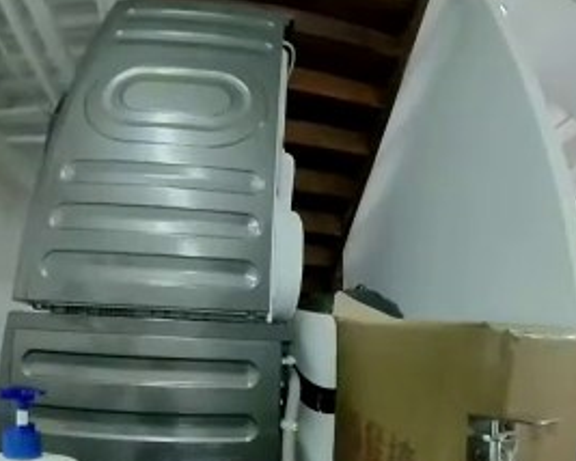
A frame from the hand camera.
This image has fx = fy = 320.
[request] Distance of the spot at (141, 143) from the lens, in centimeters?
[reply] 63.1 cm
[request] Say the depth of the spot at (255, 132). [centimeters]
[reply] 69.8 cm
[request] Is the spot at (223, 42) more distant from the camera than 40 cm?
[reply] yep
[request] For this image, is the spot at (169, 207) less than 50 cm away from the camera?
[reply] nope
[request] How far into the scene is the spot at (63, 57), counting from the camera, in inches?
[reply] 62.9 in
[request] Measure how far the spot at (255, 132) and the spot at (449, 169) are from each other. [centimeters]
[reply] 102.2 cm
